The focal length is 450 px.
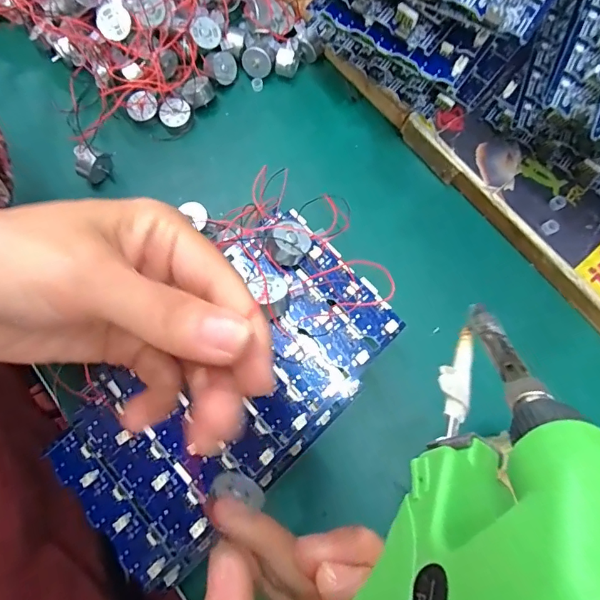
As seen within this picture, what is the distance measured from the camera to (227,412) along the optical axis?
0.474ft

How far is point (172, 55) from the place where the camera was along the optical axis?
317 mm

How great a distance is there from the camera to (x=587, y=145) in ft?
0.90

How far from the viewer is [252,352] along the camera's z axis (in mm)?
141

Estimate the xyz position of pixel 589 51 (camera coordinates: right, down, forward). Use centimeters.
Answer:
(15.7, -13.6, 23.1)

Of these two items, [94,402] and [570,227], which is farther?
[570,227]

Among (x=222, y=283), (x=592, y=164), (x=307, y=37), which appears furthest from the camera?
(x=307, y=37)

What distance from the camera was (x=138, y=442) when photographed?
25.0cm

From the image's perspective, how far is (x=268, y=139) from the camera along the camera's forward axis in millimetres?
329

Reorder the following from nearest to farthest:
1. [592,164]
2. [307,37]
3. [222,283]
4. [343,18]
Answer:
[222,283]
[343,18]
[592,164]
[307,37]

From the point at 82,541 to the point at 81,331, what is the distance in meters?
0.15

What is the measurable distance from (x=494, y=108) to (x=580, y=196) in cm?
8.3

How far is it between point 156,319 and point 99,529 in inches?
7.32

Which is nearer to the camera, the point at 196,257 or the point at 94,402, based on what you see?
the point at 196,257

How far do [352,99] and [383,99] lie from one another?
2.9 cm

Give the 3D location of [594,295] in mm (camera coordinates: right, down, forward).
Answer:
(187, -5, 292)

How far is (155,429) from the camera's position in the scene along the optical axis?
0.25 meters

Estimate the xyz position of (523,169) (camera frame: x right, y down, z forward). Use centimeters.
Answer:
(15.4, -9.2, 30.4)

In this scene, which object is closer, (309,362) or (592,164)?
(309,362)

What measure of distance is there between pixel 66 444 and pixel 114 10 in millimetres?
286

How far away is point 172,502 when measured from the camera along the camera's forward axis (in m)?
0.25

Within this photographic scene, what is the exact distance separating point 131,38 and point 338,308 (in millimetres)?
238

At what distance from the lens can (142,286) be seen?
0.14m
